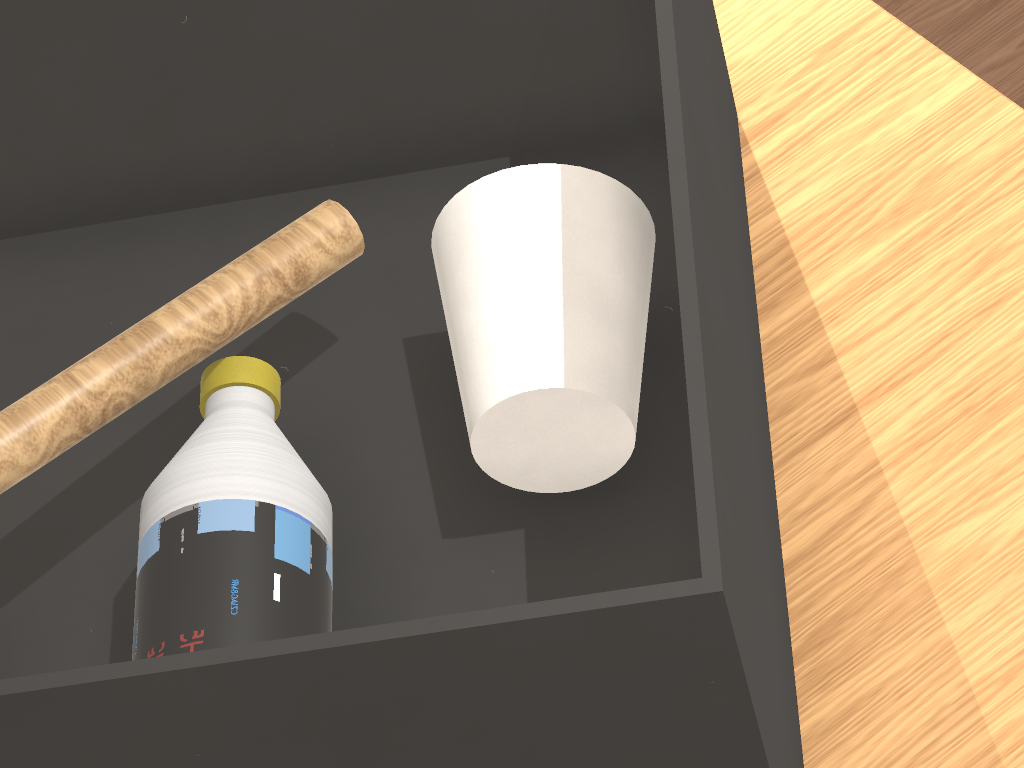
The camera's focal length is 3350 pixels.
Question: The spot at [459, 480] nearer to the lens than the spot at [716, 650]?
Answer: No.

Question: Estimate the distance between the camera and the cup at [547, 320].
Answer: Roughly 1.19 m.

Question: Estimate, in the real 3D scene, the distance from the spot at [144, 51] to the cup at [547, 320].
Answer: Roughly 0.22 m.

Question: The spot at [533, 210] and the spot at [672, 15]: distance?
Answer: Roughly 0.16 m.

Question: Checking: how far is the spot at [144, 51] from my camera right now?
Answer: Roughly 1.30 m.

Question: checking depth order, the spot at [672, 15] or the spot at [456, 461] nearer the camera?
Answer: The spot at [672, 15].

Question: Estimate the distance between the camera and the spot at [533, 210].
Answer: Roughly 1.22 m.

